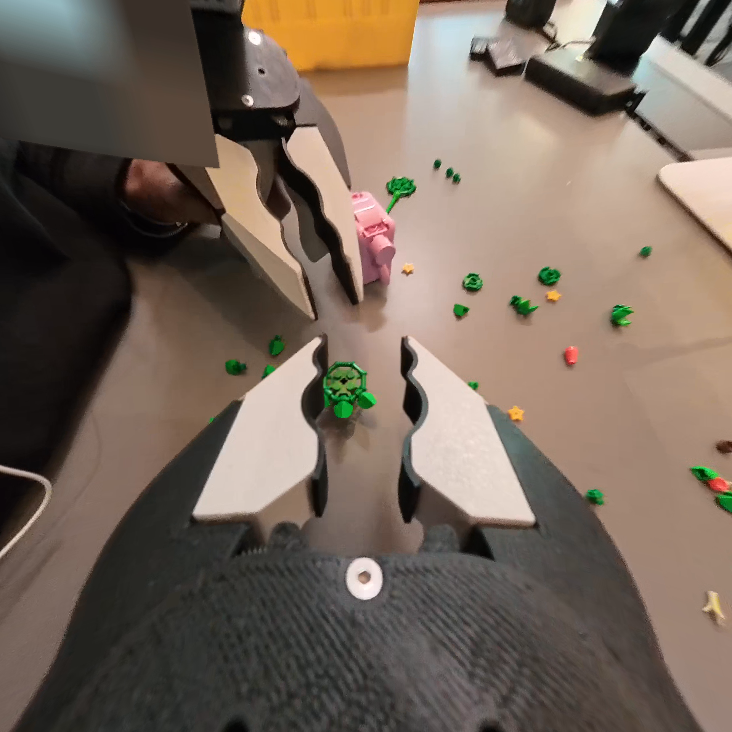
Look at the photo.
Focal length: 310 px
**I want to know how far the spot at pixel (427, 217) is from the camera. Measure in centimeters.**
Looks like 29.0 cm.

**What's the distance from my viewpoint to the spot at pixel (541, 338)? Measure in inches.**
8.9 in.

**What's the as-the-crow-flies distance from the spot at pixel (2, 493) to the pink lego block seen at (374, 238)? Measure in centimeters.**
Just about 25.7 cm.

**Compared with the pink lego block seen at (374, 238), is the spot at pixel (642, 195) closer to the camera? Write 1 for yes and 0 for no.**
0

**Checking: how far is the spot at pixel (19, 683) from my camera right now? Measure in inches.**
Roughly 5.5 in.

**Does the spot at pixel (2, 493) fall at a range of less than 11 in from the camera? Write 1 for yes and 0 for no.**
1

